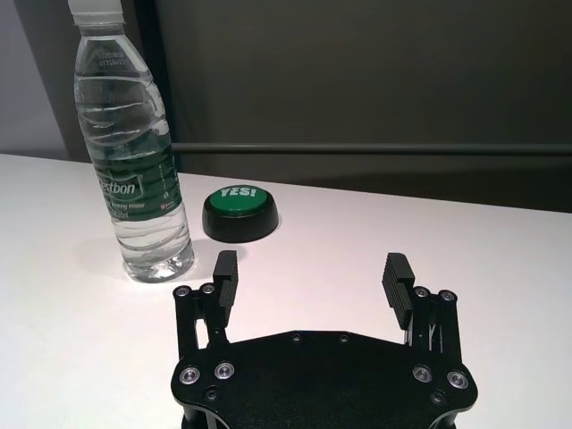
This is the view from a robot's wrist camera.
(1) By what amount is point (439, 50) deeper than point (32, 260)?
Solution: ~39.8 cm
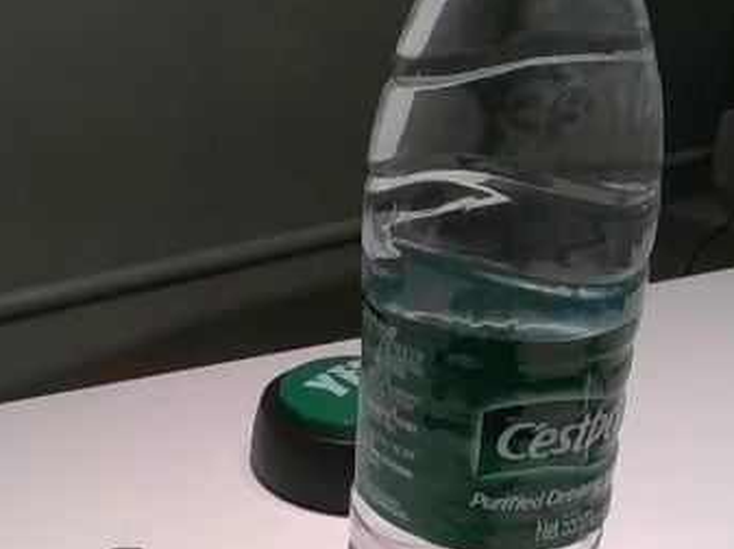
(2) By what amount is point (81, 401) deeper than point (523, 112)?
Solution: ~23.2 cm
